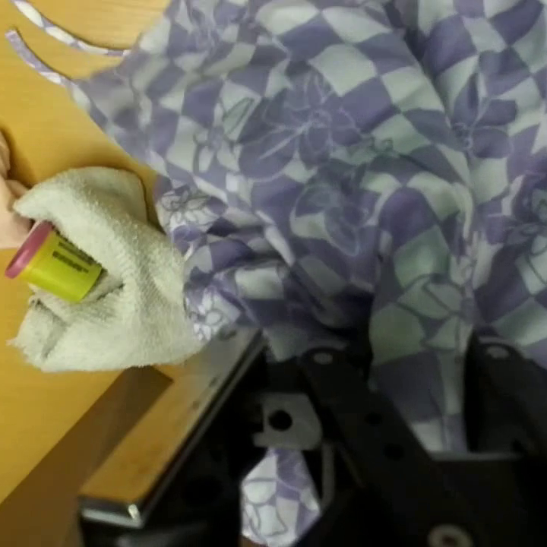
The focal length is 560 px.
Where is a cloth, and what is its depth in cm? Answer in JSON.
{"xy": [123, 329], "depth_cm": 41.1}
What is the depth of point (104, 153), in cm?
43.3
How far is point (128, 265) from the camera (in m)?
0.39
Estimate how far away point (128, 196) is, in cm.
42.9
